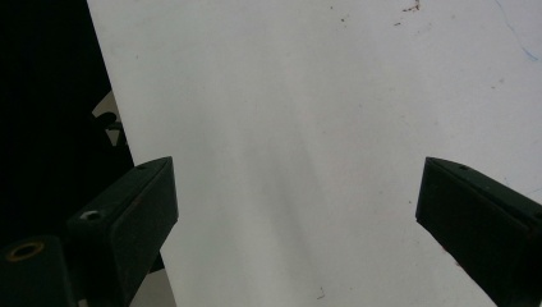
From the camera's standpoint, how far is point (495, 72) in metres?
0.202

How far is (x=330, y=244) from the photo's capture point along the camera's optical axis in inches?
7.73

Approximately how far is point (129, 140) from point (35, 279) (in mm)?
178

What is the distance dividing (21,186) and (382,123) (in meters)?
0.370

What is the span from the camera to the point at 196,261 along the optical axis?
0.657 feet

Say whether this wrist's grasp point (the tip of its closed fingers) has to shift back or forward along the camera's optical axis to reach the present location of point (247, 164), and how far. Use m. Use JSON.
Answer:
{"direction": "forward", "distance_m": 0.093}

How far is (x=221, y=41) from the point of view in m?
0.217

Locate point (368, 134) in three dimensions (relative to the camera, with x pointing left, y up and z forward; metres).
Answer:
(-0.072, 0.013, 0.203)

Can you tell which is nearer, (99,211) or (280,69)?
(99,211)

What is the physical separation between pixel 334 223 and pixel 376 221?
3.0 centimetres

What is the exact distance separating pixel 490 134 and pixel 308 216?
0.469 feet

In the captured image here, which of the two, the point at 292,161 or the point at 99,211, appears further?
the point at 292,161

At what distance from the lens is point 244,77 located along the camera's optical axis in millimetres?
213

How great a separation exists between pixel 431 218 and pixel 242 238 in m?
0.137

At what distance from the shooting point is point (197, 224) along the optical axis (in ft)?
0.666

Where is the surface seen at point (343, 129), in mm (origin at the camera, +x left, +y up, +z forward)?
(-53, 17, 204)

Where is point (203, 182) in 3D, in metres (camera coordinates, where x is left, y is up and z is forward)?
(0.049, -0.022, 0.206)

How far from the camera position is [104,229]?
0.060 metres

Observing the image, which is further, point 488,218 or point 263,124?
point 263,124

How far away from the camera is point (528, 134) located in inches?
7.73

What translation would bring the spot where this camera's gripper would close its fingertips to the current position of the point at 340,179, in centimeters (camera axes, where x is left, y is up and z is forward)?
(-4.2, -1.3, 8.8)

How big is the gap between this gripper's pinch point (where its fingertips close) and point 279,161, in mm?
92

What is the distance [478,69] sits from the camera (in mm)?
203

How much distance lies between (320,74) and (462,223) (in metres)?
0.154

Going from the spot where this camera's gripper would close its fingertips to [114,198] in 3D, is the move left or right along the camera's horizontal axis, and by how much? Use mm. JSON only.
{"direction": "left", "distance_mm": 49}
